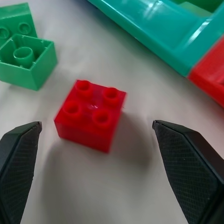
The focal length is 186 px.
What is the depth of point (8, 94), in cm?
13.4
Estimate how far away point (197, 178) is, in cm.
6.5
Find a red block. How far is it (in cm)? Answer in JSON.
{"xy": [90, 114], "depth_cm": 9.6}
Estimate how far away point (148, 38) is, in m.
0.12
